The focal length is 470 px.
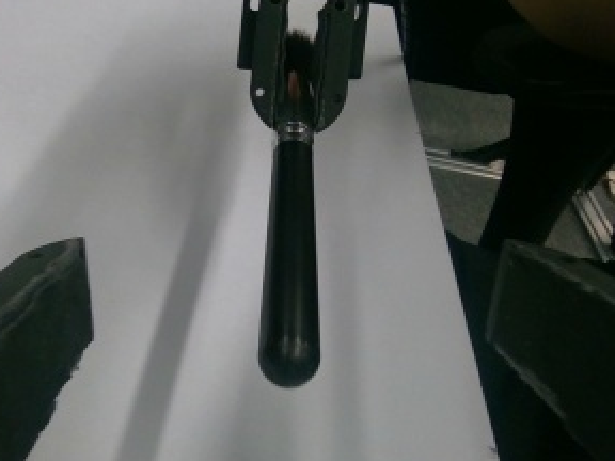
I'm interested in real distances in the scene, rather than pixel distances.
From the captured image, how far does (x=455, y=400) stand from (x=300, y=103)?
13.2 centimetres

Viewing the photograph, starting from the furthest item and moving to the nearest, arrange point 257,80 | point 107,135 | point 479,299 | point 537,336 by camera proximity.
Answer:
point 479,299 > point 107,135 > point 257,80 > point 537,336

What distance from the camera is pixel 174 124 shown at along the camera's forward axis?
10.59 inches

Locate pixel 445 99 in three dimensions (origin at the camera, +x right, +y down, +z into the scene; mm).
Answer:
(487, -472, 1733)

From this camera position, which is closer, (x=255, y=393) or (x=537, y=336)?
(x=537, y=336)

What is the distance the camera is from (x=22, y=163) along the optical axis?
0.731 feet

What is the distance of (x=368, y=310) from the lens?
8.33 inches

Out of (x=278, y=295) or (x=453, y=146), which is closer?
(x=278, y=295)

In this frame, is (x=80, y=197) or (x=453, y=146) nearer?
(x=80, y=197)

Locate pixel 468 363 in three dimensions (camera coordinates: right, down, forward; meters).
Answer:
(0.067, 0.057, 0.206)

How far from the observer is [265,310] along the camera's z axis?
9.6 cm

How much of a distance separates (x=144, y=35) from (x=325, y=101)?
0.24 m

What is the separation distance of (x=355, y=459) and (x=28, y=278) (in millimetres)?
135

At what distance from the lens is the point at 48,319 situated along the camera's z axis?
0.07m

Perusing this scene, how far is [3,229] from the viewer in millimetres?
194

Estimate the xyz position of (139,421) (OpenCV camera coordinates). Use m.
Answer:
(-0.059, 0.067, 0.157)

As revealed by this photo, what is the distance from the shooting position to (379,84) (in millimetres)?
348

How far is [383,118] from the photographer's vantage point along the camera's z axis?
0.32m

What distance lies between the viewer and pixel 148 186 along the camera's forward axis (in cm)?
23.2

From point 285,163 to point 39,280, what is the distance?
0.07 meters

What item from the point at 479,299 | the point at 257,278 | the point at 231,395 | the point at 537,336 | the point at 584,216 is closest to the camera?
the point at 537,336

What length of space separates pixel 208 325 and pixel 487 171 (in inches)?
57.05

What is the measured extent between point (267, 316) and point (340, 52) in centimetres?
9.3
